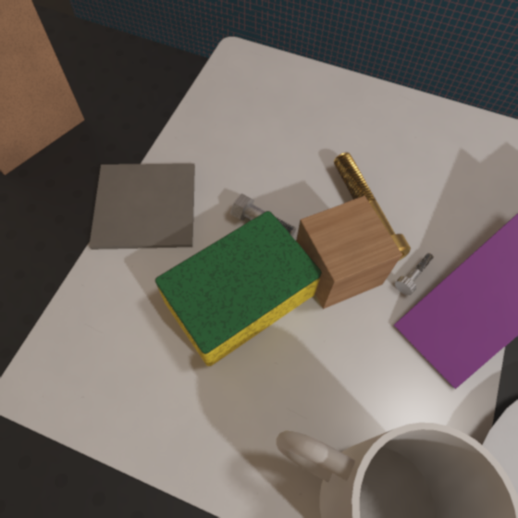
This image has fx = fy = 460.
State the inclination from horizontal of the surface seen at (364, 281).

90 deg

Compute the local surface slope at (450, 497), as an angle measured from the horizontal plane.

90 deg

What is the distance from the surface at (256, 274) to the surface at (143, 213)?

11.8 centimetres

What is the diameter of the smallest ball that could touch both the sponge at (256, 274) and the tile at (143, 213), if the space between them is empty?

2.5 centimetres

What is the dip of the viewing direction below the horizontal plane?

63 deg

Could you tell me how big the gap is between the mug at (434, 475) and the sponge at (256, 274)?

6.5 centimetres

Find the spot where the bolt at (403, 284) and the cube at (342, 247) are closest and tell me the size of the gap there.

0.7 centimetres

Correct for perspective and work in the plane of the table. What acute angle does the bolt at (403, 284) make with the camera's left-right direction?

48 deg

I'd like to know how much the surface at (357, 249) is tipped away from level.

0 deg

